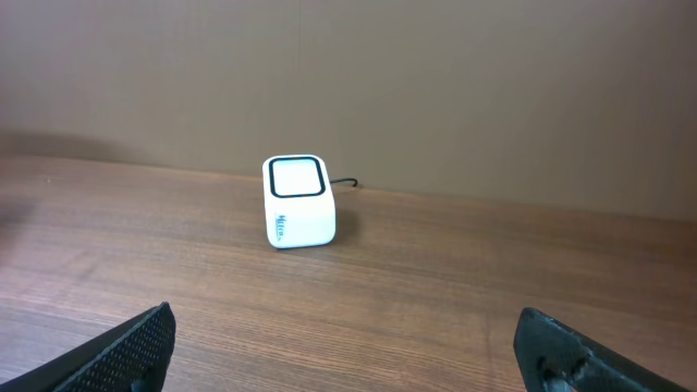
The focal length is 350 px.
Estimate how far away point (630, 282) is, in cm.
42.2
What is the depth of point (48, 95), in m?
0.716
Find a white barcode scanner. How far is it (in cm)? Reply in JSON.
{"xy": [298, 197], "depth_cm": 46.5}
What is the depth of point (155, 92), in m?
0.665
